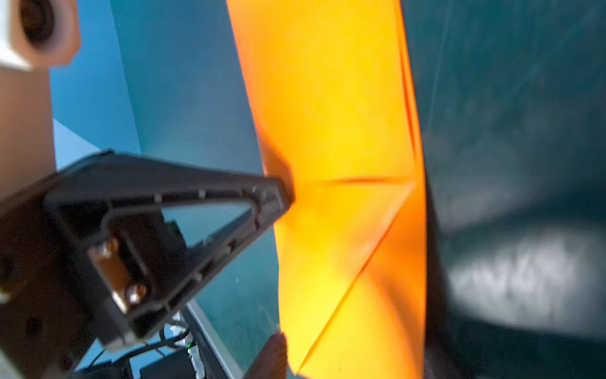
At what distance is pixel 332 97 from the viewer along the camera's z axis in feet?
0.34

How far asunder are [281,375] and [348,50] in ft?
0.28

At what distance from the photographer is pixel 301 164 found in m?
0.13

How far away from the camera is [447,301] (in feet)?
0.28

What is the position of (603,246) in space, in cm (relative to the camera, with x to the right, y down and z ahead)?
(5.3, 1.0, 5.1)

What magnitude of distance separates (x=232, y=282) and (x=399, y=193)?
0.20m

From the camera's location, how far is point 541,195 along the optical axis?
58 mm

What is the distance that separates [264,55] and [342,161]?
6.3 cm

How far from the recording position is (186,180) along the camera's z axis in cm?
13.2

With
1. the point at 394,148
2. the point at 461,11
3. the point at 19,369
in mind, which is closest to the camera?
the point at 461,11

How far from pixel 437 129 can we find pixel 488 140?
0.043ft

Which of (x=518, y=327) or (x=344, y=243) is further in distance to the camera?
(x=344, y=243)

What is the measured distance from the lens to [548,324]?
0.06 metres

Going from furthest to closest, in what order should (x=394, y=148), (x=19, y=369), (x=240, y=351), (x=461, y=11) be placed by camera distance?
(x=240, y=351) > (x=19, y=369) > (x=394, y=148) > (x=461, y=11)

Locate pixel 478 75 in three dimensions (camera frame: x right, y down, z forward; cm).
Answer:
(3.8, -2.3, 6.4)

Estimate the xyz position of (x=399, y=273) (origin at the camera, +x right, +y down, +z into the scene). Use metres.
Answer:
(0.030, 0.024, 0.096)

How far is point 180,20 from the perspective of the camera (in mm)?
241

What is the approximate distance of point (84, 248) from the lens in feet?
0.42

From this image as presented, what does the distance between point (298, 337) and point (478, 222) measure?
12.3cm

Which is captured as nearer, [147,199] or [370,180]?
[370,180]

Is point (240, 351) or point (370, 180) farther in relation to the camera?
point (240, 351)

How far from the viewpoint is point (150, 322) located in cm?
14.4

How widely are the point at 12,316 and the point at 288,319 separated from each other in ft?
0.34
